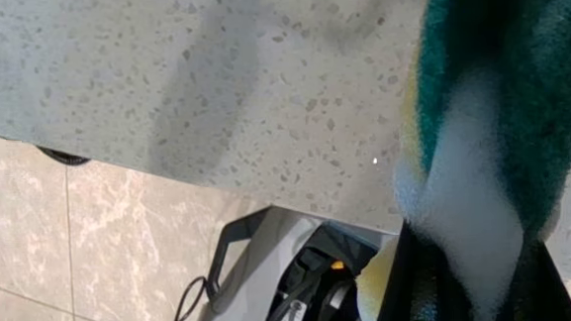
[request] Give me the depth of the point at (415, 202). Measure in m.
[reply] Roughly 0.099 metres
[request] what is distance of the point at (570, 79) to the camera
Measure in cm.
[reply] Roughly 8.8 centimetres
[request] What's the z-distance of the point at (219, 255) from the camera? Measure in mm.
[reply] Roughly 1111 millimetres
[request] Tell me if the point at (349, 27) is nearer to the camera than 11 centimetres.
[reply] Nope
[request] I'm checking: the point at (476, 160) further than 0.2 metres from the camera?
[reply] Nope
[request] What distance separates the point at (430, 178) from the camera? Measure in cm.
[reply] Roughly 9.5 centimetres
